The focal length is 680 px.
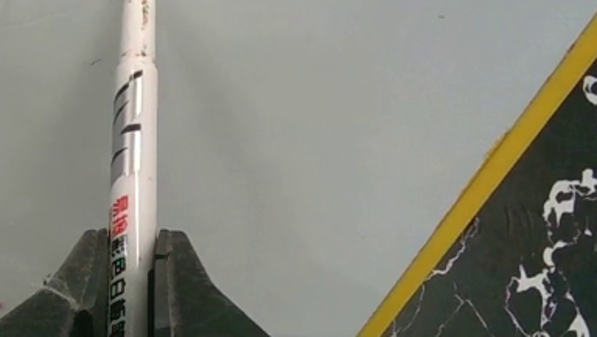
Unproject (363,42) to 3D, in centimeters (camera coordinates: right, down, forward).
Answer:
(1.5, -3.1, 17.1)

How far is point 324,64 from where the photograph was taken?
0.174m

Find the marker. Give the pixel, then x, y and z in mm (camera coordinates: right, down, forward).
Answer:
(132, 129), at (-35, -8, 141)

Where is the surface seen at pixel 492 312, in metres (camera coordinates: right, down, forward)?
(0.100, 0.077, 0.382)

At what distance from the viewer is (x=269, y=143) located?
7.41 inches

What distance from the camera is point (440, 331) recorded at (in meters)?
0.372

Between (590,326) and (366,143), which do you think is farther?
(590,326)

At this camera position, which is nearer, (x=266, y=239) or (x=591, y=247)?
(x=266, y=239)

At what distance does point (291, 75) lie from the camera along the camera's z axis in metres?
0.177

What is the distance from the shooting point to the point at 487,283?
1.262 feet

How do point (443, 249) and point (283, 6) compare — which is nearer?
point (283, 6)

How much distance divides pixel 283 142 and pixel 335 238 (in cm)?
3.5

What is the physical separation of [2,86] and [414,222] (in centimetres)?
12.5

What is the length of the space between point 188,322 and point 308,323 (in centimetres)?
13.8

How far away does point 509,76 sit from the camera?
172mm

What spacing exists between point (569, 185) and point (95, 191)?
29.8cm

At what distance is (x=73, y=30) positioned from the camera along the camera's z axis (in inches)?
6.90

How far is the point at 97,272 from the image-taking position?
108 mm
